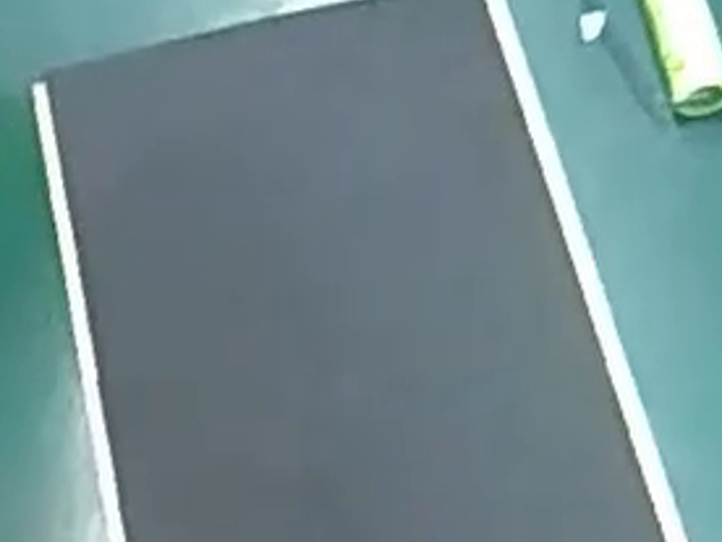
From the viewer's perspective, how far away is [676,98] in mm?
385

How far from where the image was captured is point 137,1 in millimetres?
416

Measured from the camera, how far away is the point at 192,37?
40.3 centimetres

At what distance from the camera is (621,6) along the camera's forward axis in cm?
40.4

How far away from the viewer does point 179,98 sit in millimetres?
396

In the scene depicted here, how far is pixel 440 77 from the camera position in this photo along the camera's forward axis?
1.260 feet

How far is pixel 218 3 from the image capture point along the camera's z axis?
1.339 feet

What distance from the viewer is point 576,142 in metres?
0.38

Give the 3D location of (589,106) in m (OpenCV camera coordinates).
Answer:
(0.051, -0.037, 0.389)

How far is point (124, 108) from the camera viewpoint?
1.297 ft
